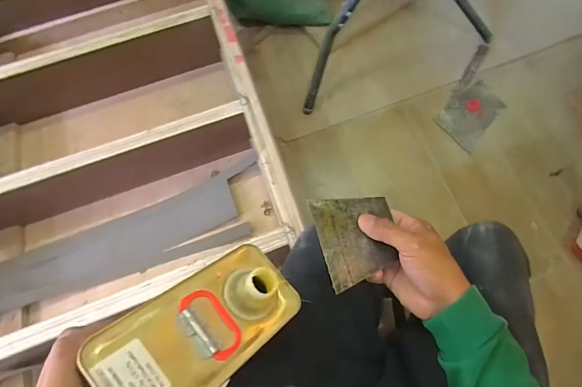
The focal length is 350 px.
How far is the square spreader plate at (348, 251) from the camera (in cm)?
39.0
